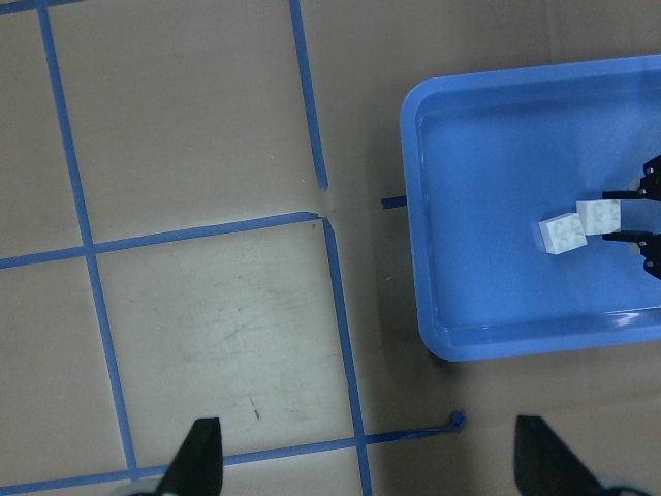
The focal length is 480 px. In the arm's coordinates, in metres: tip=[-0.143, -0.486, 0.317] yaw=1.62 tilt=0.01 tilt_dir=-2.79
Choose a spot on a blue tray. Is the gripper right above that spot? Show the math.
Blue tray: pixel (506, 147)
Going straight down, the gripper lands at: (347, 276)
Gap right in the picture ≈ 0.157 m
Gap up in the picture ≈ 0.127 m
Picture right, in the arm's axes = (cos(yaw), sin(yaw)) = (cos(1.62), sin(1.62)) = (-0.049, 0.999)
Picture up, in the arm's axes = (-sin(yaw), cos(yaw)) = (-0.999, -0.049)
Move = gap right * picture right + gap up * picture up = 0.157 * (-0.049, 0.999) + 0.127 * (-0.999, -0.049) = (-0.135, 0.151) m
Goal = tip + move = (-0.143, -0.486) + (-0.135, 0.151) = (-0.278, -0.335) m
Length of the move = sqrt((-0.135)^2 + 0.151^2) = 0.203 m
Lined up (within 0.02 m)? 0.203 >= 0.02, so no
